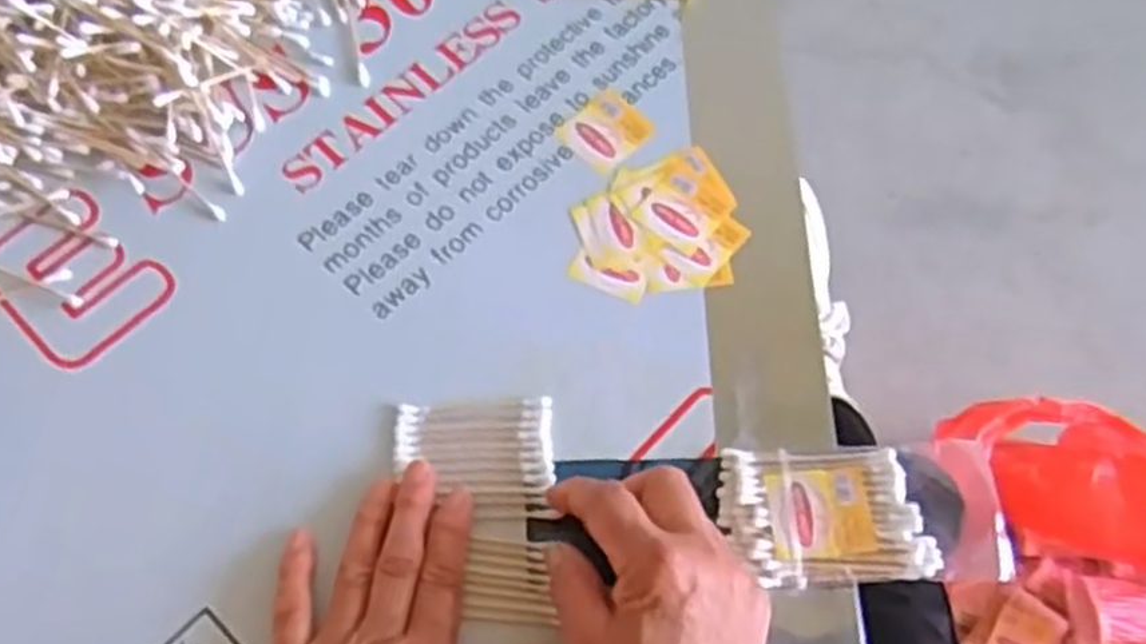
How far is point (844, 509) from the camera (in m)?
0.45
